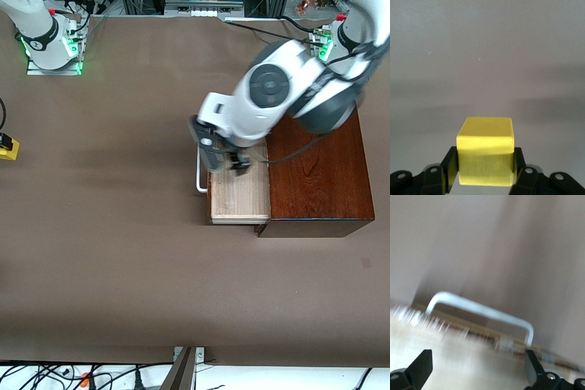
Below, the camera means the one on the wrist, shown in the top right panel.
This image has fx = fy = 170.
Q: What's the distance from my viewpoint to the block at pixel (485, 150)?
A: Around 14 centimetres
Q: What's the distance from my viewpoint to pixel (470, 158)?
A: Around 14 centimetres
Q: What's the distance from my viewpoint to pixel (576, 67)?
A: Around 31 centimetres
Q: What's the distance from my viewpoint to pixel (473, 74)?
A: Around 34 centimetres
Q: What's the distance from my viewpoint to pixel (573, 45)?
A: Around 30 centimetres
